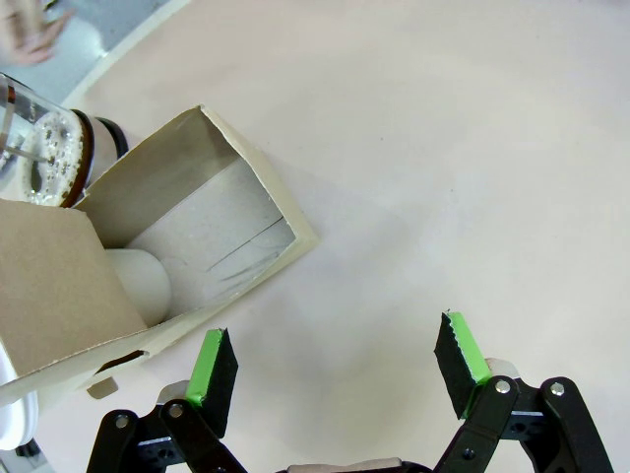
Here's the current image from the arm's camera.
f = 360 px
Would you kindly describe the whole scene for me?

An open cardboard box with a rounded white object inside lies on a pale surface, next to a clear and brown cylindrical item. Two black gripper fingers with green parts reach in from the bottom edge. Part of a person's hand is blurred in the top left corner.

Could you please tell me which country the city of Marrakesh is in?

Marrakesh is in Morocco.

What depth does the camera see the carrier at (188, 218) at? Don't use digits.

Ten inches.

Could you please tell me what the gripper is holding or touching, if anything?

The gripper's jaws are open and it isn't holding anything.

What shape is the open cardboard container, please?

Rectangular and box-like

